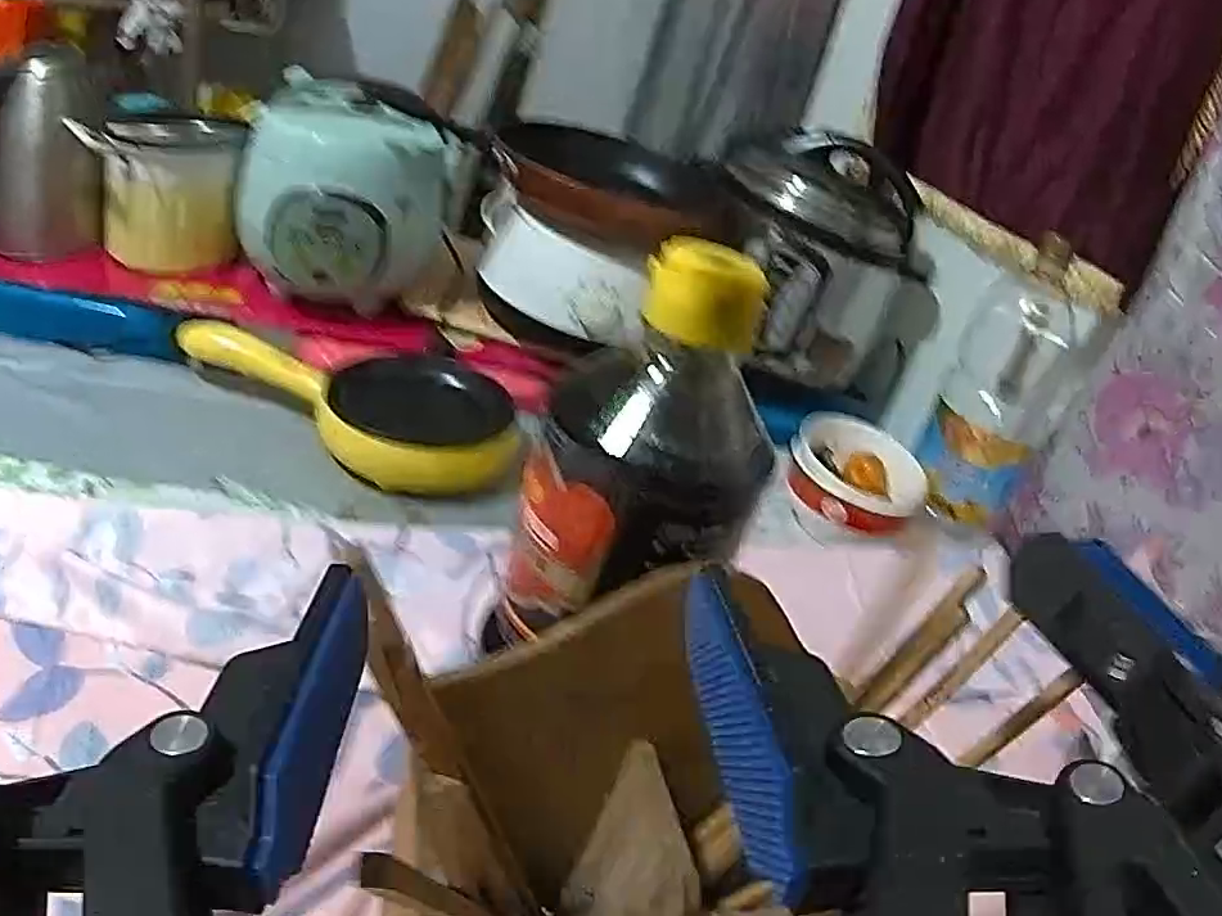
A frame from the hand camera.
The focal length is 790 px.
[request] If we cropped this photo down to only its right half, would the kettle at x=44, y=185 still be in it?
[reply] no
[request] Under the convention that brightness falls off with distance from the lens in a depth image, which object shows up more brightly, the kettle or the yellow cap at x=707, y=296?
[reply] the yellow cap
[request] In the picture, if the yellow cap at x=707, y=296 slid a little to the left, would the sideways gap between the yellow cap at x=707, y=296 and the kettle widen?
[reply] no
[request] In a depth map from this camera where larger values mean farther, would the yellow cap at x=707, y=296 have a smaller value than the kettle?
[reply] yes
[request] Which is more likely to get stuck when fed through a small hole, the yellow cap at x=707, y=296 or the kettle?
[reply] the kettle
